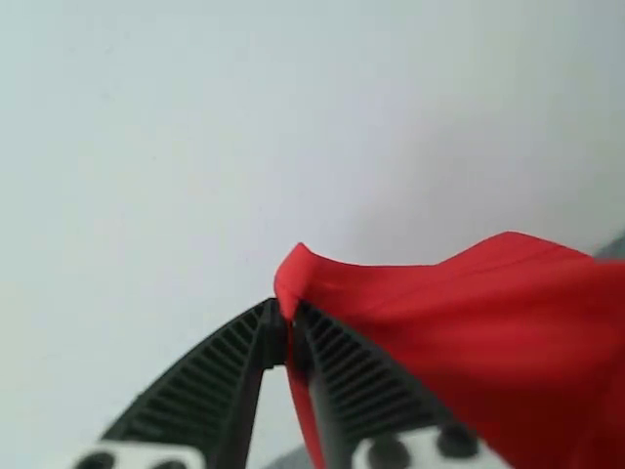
From where this photo was taken, how far away is the spot at pixel [362, 359]?
About 102 mm.
how far away is the spot at pixel [14, 384] from the camera in this shot
About 291 mm.
From where the camera stands, is the spot at pixel [388, 396] or the spot at pixel [104, 403] closer?
The spot at pixel [388, 396].
